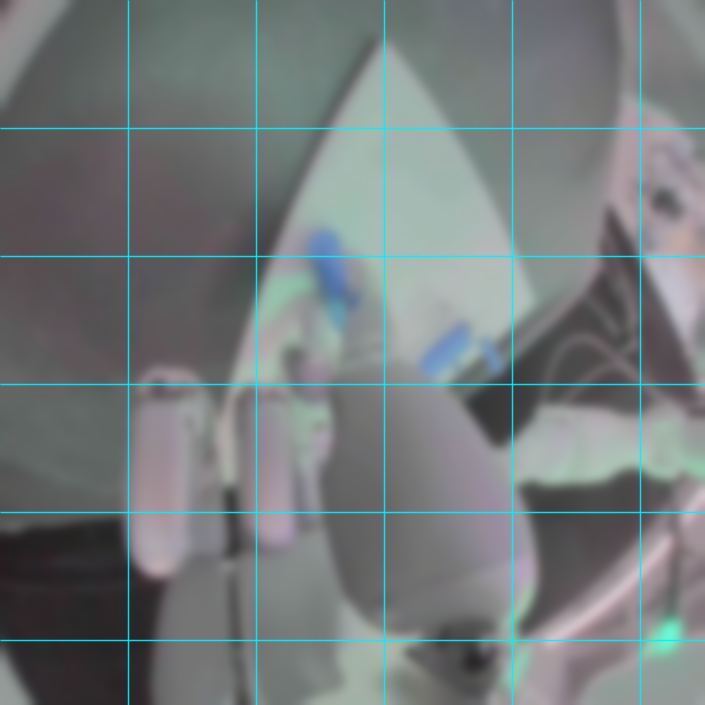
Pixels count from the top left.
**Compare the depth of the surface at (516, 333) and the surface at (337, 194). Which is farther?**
Farther: the surface at (516, 333)

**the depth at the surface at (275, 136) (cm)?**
About 7.3 cm from the camera.

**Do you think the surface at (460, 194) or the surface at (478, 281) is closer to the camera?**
The surface at (460, 194) is nearer.

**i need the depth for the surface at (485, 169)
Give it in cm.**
Roughly 11.0 cm.

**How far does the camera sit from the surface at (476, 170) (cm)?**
10.9 cm.

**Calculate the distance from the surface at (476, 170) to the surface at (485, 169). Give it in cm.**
The distance is about 0.7 cm.

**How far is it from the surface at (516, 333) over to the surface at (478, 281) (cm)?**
It comes to 29.9 cm.

